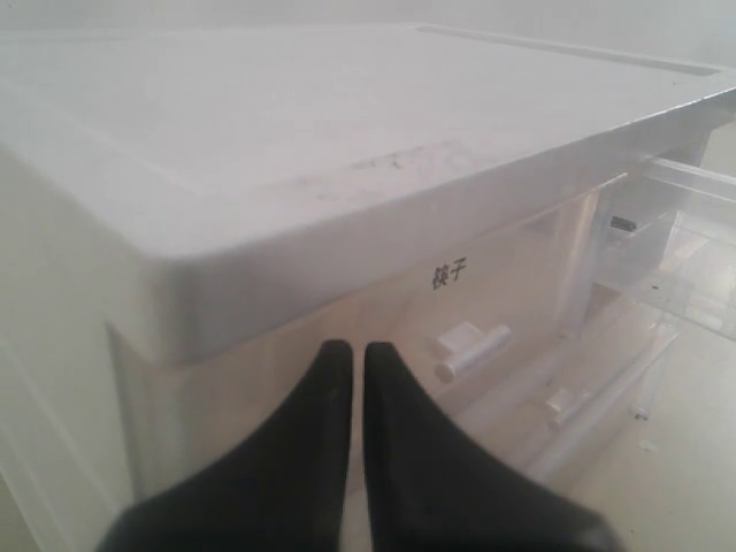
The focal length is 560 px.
The spot at column 549, row 184 and the spot at column 646, row 533 differ in depth, and the closer of them is the spot at column 549, row 184.
The picture puts the spot at column 681, row 396 at a depth of 39.9 centimeters.
The depth offset of the spot at column 697, row 505 relative to the spot at column 522, row 491 is 25.5 centimeters.
In this image, the depth of the spot at column 684, row 526 is roughly 30.6 centimeters.
Measured in 3D, the distance from the spot at column 646, row 533 to the spot at column 638, row 484 is 3.3 centimeters.
Straight-line distance, the spot at column 549, row 184 to the spot at column 697, row 505: 27.4 centimeters.
The spot at column 681, row 396 and the spot at column 684, row 526 sit about 11.5 centimeters from each other.
